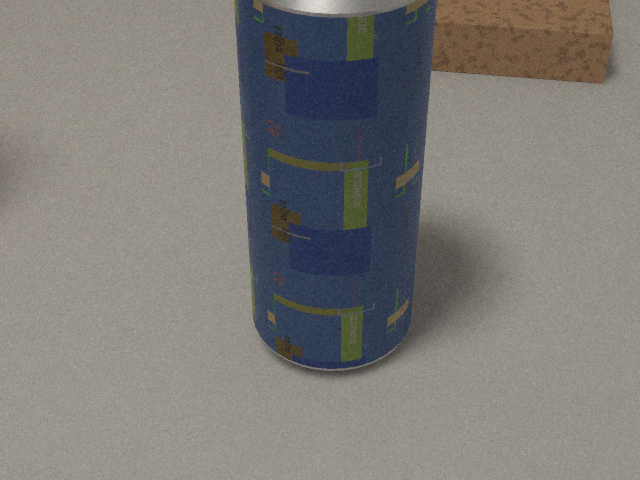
Operator: What's the range from the camera to point (x=391, y=205), in mm? Reply in plain English.
Robot: Roughly 293 mm from the viewpoint.
Operator: What's the range from the camera to point (x=408, y=465), in mm? Reply in plain English.
Robot: Roughly 308 mm from the viewpoint.
Operator: Distance from camera: which is greater, point (x=291, y=105) or point (x=401, y=448)? Reply in plain English.
Robot: Point (x=401, y=448) is the more distant one.
Operator: How far apart, point to point, are point (x=433, y=231) and point (x=291, y=105), in mm? Reply in plain English.
Robot: 134 mm
Operator: distance from camera to point (x=433, y=231), in mm? Reply in plain English.
Robot: 388 mm.
Operator: i need the depth for point (x=463, y=15)
In mm, please. Reply in plain English.
Robot: Looks like 458 mm.
